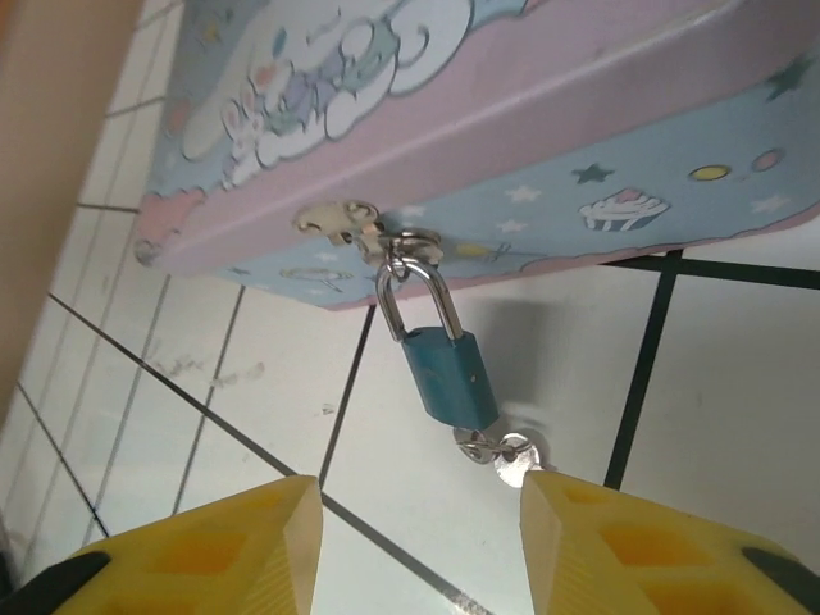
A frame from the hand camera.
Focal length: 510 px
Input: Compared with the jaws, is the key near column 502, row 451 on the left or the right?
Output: Right.
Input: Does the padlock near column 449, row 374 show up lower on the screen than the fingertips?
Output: No.
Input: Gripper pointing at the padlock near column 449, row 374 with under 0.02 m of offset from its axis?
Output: Yes.
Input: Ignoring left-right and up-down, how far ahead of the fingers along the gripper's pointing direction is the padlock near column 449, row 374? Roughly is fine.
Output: 0.04 m.
